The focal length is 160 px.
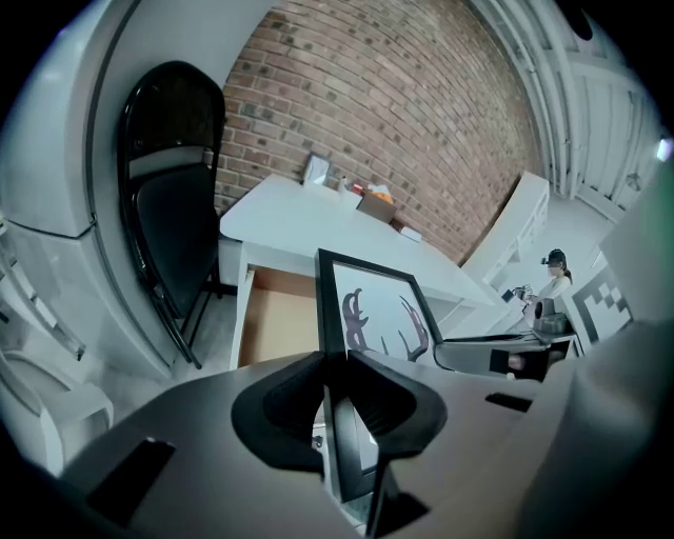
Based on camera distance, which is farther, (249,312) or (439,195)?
(439,195)

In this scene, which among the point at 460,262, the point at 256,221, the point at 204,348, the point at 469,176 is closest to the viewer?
the point at 256,221

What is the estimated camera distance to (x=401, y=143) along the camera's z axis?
63.0 centimetres

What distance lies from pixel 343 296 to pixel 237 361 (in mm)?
228

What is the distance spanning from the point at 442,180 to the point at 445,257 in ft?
1.640

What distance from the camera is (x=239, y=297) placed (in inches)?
10.62

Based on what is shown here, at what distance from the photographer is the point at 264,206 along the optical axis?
26.4 cm

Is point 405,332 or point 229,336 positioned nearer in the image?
point 405,332

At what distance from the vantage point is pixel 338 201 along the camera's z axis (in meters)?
0.640

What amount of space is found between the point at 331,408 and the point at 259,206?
11.65 inches

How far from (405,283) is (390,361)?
117mm

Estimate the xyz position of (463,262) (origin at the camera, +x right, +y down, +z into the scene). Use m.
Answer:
(1.297, -0.071, 1.360)

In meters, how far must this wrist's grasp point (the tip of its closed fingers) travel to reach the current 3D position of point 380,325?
0.041

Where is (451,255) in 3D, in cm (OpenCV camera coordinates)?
(105.8, -13.2, 127.2)

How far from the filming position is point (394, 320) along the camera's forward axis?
143 mm

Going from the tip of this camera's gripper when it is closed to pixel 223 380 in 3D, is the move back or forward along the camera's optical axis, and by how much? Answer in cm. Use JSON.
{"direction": "back", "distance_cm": 5.5}

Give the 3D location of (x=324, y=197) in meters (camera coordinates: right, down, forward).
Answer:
(-0.044, -0.289, 0.601)

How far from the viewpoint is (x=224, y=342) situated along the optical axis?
2.098ft

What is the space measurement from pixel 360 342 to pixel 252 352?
0.296 m

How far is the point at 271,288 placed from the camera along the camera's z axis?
37.6 centimetres

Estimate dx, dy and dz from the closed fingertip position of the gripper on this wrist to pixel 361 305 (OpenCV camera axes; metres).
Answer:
(0.015, -0.021, 0.028)

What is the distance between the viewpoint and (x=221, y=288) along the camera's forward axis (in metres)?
0.819

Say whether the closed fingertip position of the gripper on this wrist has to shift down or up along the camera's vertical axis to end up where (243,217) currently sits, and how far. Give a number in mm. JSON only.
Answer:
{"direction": "up", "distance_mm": 127}

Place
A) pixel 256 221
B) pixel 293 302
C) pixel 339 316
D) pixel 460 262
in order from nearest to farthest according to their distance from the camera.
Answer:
pixel 339 316 → pixel 256 221 → pixel 293 302 → pixel 460 262

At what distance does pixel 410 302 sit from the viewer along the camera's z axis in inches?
6.42

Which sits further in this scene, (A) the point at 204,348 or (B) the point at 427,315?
(A) the point at 204,348

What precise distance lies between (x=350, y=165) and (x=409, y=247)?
464mm
